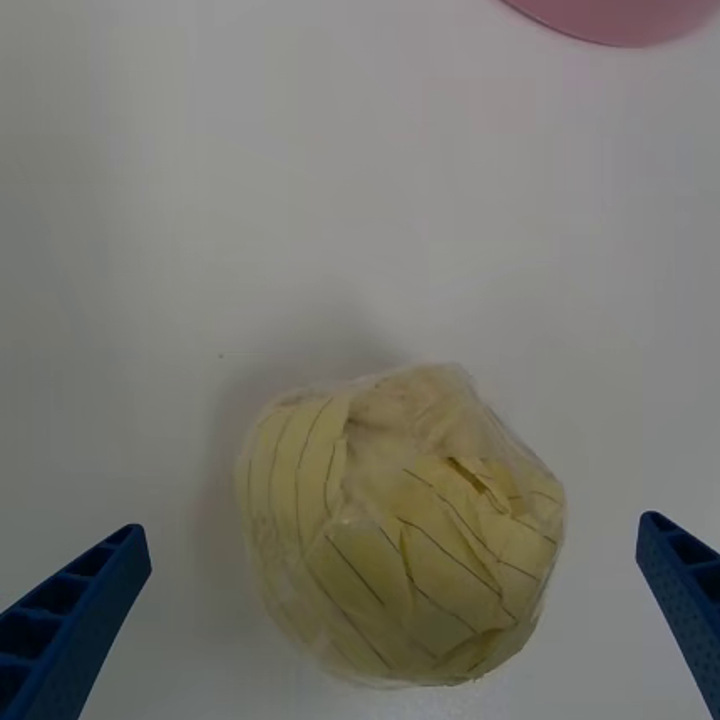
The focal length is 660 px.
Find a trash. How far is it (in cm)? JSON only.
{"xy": [404, 546], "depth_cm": 10.9}
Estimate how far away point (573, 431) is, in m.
0.19
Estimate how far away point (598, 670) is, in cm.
17.3
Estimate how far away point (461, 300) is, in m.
0.18
